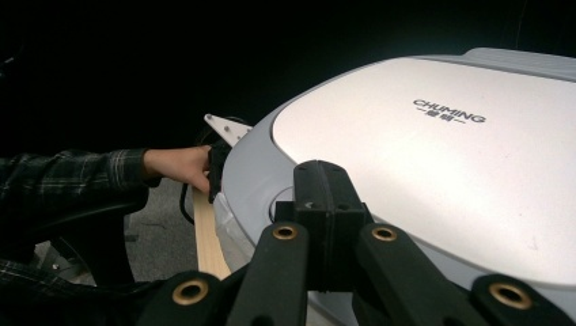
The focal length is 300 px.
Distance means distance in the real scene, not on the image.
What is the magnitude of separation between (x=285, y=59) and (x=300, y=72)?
0.076 metres

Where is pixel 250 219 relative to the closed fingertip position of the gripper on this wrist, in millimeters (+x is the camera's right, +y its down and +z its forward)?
(-24, 15, 12)

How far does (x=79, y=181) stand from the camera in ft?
1.405

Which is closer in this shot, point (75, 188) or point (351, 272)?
point (351, 272)

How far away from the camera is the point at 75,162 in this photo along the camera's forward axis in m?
0.434

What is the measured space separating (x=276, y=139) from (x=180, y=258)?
1.100 m

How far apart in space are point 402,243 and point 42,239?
21.59 inches

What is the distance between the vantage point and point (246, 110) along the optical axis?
112.5cm

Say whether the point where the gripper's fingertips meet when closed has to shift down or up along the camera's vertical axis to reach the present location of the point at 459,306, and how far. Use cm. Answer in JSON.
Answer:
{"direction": "down", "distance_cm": 1.7}

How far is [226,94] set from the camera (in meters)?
1.075

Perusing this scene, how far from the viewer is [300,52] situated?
3.446 ft

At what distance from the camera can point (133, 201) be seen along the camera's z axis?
45.6 cm

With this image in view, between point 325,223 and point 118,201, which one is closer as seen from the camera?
point 325,223

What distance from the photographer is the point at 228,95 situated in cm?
108.1

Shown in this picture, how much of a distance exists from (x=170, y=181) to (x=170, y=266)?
514 millimetres

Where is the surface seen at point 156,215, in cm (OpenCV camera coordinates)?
(-58.1, 23.0, 131.5)

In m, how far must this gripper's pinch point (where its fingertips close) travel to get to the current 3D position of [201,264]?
0.339

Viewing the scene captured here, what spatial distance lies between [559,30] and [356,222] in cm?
184.6

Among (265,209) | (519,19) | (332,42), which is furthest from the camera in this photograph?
(519,19)

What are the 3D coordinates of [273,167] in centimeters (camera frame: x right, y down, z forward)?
(-0.6, 0.2, 14.4)

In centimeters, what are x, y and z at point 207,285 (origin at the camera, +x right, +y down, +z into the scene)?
(-1.6, 2.4, 5.9)

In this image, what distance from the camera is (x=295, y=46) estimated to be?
1.035 meters

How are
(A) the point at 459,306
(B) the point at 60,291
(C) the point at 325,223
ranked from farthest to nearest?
(B) the point at 60,291, (C) the point at 325,223, (A) the point at 459,306

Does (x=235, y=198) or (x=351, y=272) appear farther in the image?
(x=235, y=198)

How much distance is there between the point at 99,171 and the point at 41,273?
145 millimetres

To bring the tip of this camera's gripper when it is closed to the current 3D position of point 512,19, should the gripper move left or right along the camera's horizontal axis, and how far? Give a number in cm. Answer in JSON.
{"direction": "right", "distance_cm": 96.6}

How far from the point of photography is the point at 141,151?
1.446 feet
